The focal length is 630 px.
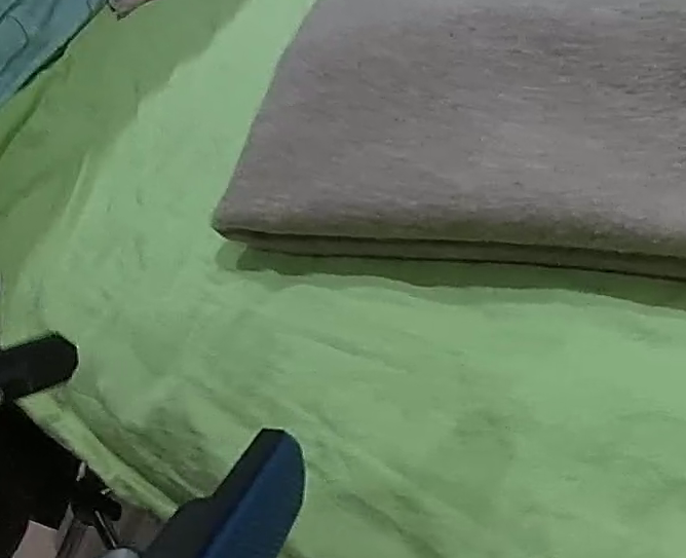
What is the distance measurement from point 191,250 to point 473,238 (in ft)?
0.584

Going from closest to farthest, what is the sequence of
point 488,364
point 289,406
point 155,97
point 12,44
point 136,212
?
1. point 488,364
2. point 289,406
3. point 136,212
4. point 155,97
5. point 12,44

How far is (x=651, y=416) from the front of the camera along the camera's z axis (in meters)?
0.193

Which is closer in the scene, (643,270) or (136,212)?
(643,270)

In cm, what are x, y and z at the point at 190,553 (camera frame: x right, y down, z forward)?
(-2.5, 3.9, 8.5)

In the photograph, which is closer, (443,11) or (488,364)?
(488,364)

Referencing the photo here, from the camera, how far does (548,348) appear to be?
8.83 inches

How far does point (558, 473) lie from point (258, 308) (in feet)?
0.530

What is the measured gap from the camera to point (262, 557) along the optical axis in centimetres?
10.1

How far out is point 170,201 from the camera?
1.274 ft

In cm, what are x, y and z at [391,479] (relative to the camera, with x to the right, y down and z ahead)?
(1.6, 7.4, 22.7)

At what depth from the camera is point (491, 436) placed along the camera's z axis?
0.217 metres

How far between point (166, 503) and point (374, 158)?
7.74 inches

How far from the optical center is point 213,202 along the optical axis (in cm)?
36.6

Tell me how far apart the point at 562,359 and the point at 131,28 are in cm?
57.6

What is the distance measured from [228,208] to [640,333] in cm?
19.7

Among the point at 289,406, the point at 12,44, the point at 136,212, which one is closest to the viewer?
the point at 289,406

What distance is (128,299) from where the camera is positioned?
35.7 centimetres

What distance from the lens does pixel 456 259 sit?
0.261 metres

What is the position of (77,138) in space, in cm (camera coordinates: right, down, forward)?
(-23.7, -11.5, 50.4)

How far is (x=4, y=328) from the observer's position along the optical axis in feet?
1.365

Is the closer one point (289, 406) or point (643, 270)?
point (643, 270)

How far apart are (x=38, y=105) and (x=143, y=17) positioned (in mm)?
143
